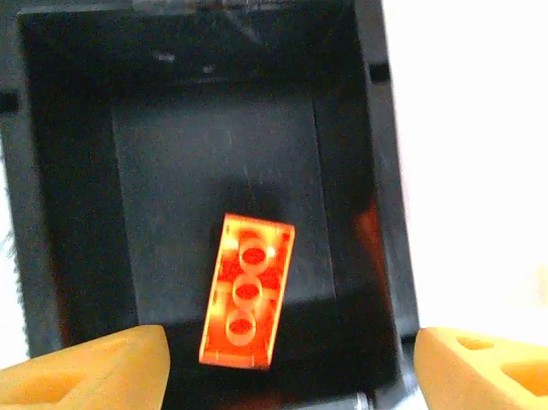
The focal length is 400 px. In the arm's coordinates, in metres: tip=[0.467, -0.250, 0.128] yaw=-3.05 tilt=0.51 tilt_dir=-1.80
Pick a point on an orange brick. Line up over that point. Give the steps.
Orange brick: pixel (246, 289)
Going straight down, the gripper lands at: (274, 280)
Gap right in the image ≈ -0.012 m
Gap up in the image ≈ -0.003 m
Image right, in the arm's axes = (cos(yaw), sin(yaw)) = (cos(-3.05), sin(-3.05)) = (-0.996, -0.091)
Image up, in the arm's axes = (-sin(yaw), cos(yaw)) = (0.091, -0.996)
Move = gap right × image right + gap up × image up = -0.012 × (-0.996, -0.091) + (-0.003) × (0.091, -0.996) = (0.012, 0.004) m
Target = tip + move = (0.467, -0.250) + (0.012, 0.004) = (0.479, -0.246) m
Length of the move = √(0.012² + 0.004²) = 0.013 m
Lined up before moving (within 0.02 m)? 0.013 < 0.02, so yes
